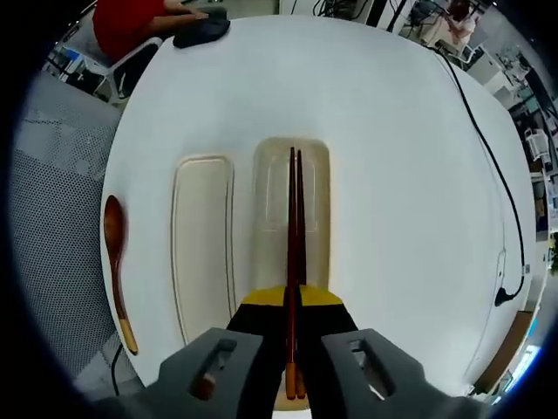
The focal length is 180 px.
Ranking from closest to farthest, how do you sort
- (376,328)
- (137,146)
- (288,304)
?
(288,304), (376,328), (137,146)

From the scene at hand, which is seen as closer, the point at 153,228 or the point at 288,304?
the point at 288,304

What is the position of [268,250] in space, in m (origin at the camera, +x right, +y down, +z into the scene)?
(-0.014, 0.035, 0.133)

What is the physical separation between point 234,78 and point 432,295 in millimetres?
313

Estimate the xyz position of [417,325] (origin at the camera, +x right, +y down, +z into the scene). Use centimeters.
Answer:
(13.3, 12.6, 12.5)

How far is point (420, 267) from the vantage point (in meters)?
0.135

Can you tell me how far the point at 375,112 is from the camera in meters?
0.160

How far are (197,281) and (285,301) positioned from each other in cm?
8.3

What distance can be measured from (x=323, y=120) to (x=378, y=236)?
0.371 feet

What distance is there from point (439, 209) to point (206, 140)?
24.1 centimetres

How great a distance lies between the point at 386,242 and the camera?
0.454 feet

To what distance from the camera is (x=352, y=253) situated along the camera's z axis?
136 millimetres

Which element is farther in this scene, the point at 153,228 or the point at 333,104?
the point at 333,104

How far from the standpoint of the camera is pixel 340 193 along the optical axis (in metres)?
0.144

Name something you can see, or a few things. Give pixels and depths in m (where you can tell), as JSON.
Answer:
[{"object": "white worktop", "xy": [410, 192], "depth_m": 0.147}, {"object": "wooden spoon", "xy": [116, 263]}, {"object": "case", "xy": [202, 245], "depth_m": 0.133}]

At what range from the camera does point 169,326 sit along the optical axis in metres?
0.118

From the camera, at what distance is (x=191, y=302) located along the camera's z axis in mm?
124

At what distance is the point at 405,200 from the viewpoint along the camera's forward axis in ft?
0.477
